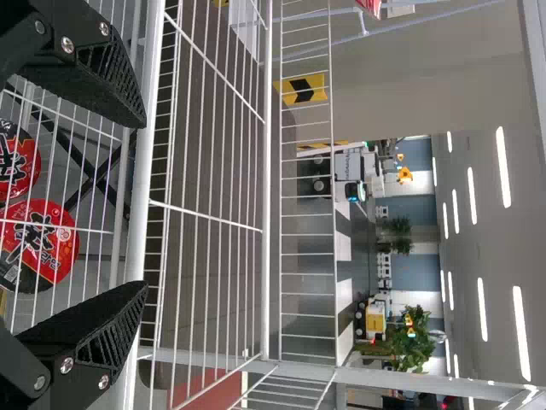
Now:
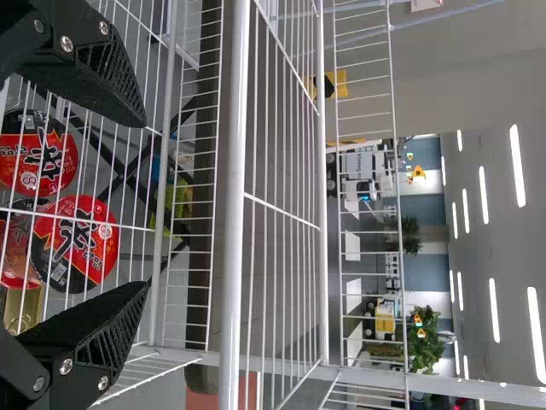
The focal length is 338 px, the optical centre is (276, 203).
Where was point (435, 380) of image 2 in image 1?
[424, 379]
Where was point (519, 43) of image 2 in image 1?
[506, 46]
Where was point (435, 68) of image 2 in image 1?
[425, 70]
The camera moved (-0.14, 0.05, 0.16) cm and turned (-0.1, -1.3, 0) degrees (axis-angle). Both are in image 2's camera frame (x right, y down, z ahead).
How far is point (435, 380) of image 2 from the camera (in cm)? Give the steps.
In image 1: (424, 379)
Lens distortion: small
Without the rotation = (424, 379) rotated by (0.1, 1.3, 0) degrees = (433, 380)
Shift in x = 433 − 435 = -2 px, too small to triangulate
Depth ≈ 36.9 cm
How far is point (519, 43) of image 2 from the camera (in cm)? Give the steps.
In image 1: (506, 46)
Lens distortion: small
Without the rotation = (506, 46) rotated by (0.1, 1.3, 0) degrees = (518, 43)
Shift in x = 518 − 519 = -1 px, too small to triangulate
Depth ≈ 132.4 cm
